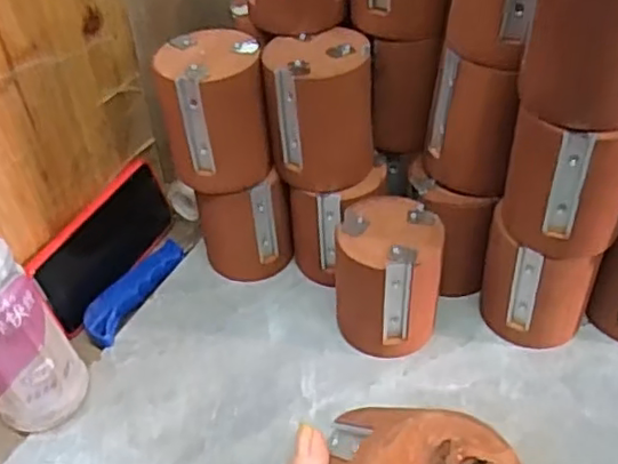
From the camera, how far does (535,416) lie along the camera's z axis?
502 millimetres

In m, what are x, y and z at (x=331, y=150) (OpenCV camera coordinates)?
(0.017, -0.061, 0.520)

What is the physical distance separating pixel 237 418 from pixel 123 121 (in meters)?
0.28

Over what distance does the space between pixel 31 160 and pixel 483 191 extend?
0.34m

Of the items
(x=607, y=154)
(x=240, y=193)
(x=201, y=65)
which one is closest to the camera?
(x=607, y=154)

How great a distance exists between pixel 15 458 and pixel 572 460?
1.271 ft

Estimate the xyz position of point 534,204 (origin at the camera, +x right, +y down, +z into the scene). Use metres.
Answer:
(0.147, -0.018, 0.462)

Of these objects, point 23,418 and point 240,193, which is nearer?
point 23,418

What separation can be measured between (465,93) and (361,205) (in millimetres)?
111

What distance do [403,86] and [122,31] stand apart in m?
0.24

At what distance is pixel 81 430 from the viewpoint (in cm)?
50.8

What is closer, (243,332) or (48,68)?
(48,68)

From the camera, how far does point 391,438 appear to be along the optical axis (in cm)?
29.3

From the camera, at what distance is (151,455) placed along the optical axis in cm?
49.0

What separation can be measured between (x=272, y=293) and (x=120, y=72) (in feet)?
0.75

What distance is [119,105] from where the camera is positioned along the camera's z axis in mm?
600

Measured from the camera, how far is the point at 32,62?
50.0 centimetres

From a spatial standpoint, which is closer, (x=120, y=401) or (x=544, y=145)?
(x=544, y=145)

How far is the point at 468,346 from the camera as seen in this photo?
0.55m

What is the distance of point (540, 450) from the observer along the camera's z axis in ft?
1.58

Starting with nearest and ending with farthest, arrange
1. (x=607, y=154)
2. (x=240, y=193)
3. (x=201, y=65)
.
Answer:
(x=607, y=154)
(x=201, y=65)
(x=240, y=193)

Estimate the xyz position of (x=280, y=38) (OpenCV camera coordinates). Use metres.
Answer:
(-0.021, -0.144, 0.520)

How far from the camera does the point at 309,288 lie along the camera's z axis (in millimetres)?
607
